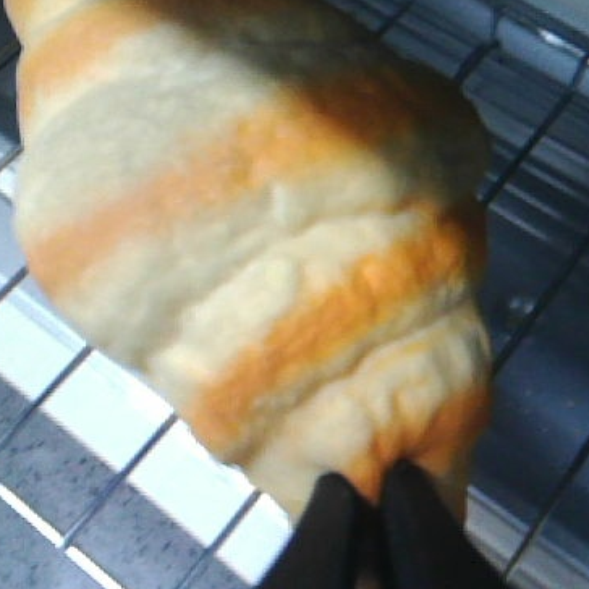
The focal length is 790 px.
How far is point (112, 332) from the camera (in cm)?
11.7
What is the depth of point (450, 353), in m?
0.119
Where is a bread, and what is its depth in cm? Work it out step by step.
Position in the image: (254, 235)
Edges: (16, 231), (484, 231)
Apparent size = 484 - 16 = 468 px
Physical size ≈ 7.2 cm
Depth = focal length · physical size / apparent size = 790 · 7.2 / 468 = 12.2 cm
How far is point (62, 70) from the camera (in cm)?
12.8
